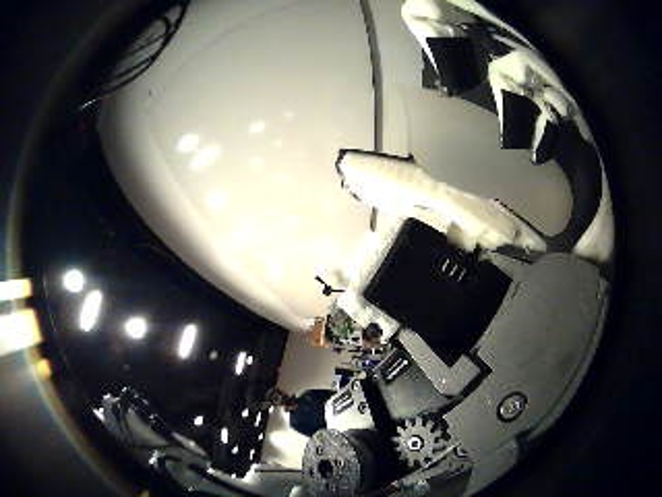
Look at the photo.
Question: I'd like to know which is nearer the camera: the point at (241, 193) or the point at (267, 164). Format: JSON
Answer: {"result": "point at (267, 164)"}

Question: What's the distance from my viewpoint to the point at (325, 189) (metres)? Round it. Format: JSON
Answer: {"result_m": 0.69}

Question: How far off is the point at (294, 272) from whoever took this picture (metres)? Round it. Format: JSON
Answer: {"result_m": 1.39}

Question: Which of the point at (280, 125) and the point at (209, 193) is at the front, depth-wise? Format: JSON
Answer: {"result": "point at (280, 125)"}

